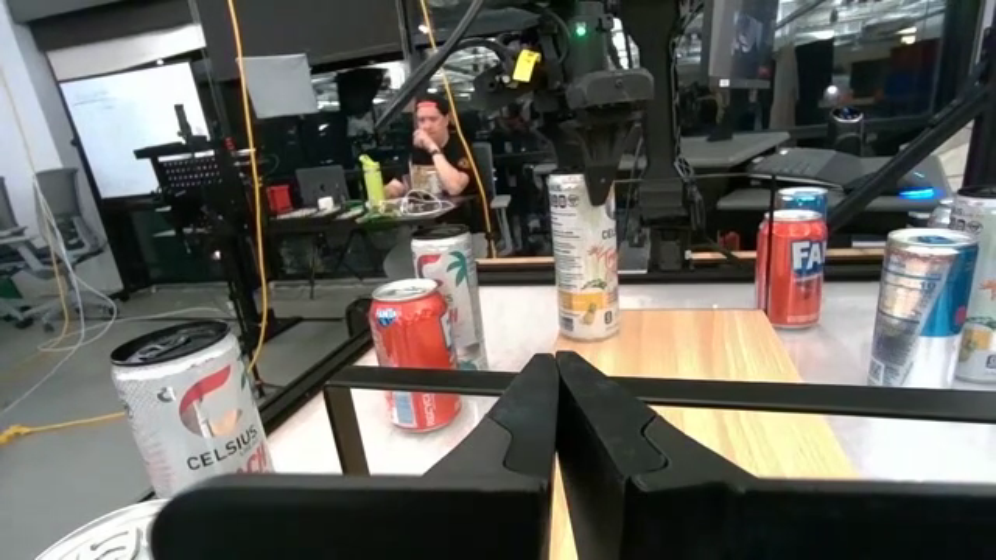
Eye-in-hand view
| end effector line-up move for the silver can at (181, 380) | 15.9 cm left and 6.4 cm down |
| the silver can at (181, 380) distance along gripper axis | 10.4 cm |
